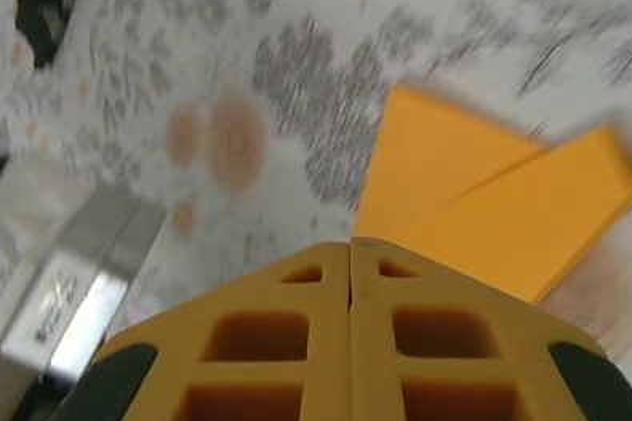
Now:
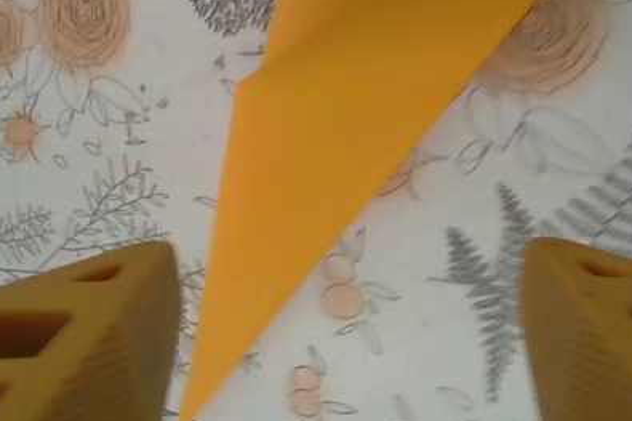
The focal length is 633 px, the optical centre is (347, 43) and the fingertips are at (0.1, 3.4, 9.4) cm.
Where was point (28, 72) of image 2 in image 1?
[195, 173]
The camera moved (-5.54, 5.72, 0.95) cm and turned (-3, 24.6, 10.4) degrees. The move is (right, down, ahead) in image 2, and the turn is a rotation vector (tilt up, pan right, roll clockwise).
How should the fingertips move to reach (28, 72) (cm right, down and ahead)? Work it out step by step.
In image 1: (195, 173)
Lens distortion: small
Without the rotation = (195, 173) rotated by (3, -24.6, -10.4) degrees = (-111, 222)
Parallax in y = 222 - 72 = 150 px
Pixels from centre = 222 - 43 = 179 px
Depth = (focal length * move down - pixels from centre * move ahead) / parallax = (633 * 5.72 - 179 * 0.95) / 150 = (3620.76 - 170.05) / 150 = 3450.71 / 150 = 23.0 cm
Right of the camera = (x - centre x) * depth / focal length = (28 - 347) * 23.0 / 633 = -11.6 cm
Down from the camera = (y - centre y) * depth / focal length = (72 - 43) * 23.0 / 633 = 1.1 cm
Offset = (right, down, depth) - fingertips = (-11.6, 1.1, 23.0) - (0.1, 3.4, 9.4) = (-11.7, -2.3, 13.6) cm
Is that point where the fingertips would close? no
